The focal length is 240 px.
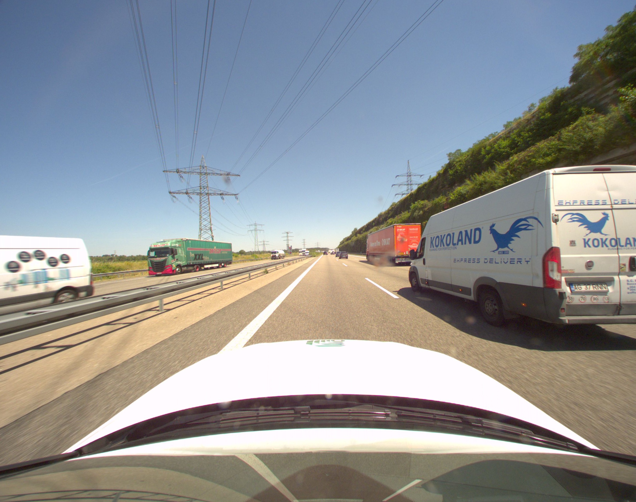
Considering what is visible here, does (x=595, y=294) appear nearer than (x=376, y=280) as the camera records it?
Yes

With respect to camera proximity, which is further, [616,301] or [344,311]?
[344,311]

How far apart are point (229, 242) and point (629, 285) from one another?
42.0m

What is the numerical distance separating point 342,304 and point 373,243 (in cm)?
2648

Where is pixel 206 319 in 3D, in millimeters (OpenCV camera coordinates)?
(-2682, 1599, 5513)

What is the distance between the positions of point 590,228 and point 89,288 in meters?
13.2

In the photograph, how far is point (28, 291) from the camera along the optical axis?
22.5 feet

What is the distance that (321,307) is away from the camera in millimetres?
6469

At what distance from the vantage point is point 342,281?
40.4ft

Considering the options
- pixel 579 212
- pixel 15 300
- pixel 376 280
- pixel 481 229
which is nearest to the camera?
pixel 579 212

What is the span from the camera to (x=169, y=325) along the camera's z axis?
5120 mm

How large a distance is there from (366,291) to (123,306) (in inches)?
279

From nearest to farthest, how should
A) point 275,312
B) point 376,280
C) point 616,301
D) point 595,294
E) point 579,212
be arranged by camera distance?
1. point 616,301
2. point 595,294
3. point 579,212
4. point 275,312
5. point 376,280

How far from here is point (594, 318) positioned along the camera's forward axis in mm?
2912

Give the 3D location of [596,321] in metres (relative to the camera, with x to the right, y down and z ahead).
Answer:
(3.30, 0.86, 2.86)

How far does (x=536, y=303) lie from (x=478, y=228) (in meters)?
1.90

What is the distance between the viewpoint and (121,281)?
33.2ft

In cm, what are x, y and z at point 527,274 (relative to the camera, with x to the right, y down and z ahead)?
(331, 40, 383)

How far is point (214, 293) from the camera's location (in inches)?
375

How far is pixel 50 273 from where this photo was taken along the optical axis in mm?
7460

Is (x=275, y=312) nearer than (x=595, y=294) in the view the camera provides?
No

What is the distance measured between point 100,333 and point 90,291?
5.45 m

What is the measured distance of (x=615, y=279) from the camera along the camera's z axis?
8.80ft
